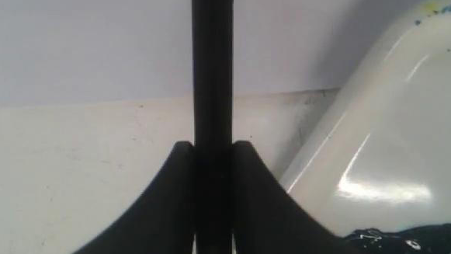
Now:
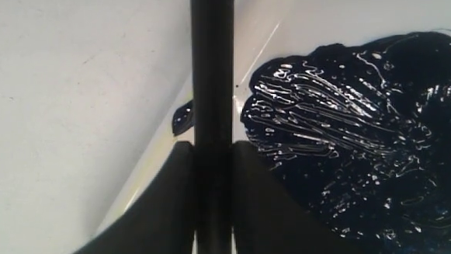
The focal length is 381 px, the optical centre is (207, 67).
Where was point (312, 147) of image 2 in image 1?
out of view
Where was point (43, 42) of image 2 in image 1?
[104, 208]
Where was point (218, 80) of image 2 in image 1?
moved
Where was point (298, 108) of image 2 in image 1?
out of view
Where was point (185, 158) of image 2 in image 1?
on the gripper
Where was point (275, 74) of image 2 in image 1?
hidden
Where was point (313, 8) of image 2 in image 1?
[347, 196]
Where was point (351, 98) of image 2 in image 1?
out of view
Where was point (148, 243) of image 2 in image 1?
on the gripper
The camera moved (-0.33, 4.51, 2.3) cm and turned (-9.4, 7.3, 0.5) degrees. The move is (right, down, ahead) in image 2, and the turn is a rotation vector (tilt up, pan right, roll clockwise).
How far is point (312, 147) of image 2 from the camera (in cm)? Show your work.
In image 1: out of view, so can't triangulate
Depth ≈ 15.9 cm
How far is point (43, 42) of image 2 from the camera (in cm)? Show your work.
In image 1: (104, 208)
Lens distortion: small
Corrected for the turn = (104, 208) rotated by (9.4, -7.3, -0.5) degrees = (57, 146)
Parallax in y = 146 - 42 = 104 px
Pixels from centre = 146 - 67 = 79 px
Depth = (focal length * move down - pixels from centre * move ahead) / parallax = (381 * 4.51 - 79 * 2.3) / 104 = (1718.31 - 181.7) / 104 = 1536.61 / 104 = 14.8 cm
